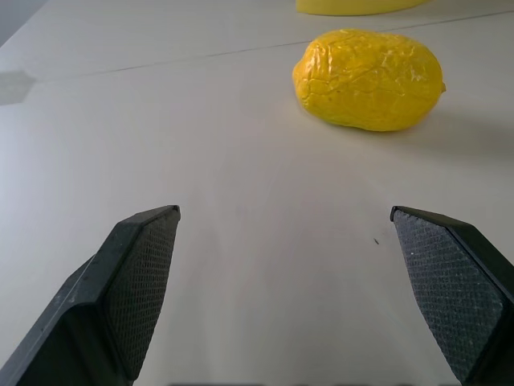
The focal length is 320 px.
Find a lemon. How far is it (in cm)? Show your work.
Location: (368, 80)
Endpoints: (294, 69), (442, 91)
Apparent size = sqrt((442 - 294)^2 + (91 - 69)^2) = 150 px
True size: about 8.2 cm
Distance from the camera = focal length * true size / apparent size = 320 * 8.2 / 150 = 17.5 cm
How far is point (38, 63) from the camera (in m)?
0.33
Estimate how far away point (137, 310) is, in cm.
6.9
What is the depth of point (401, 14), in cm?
31.7
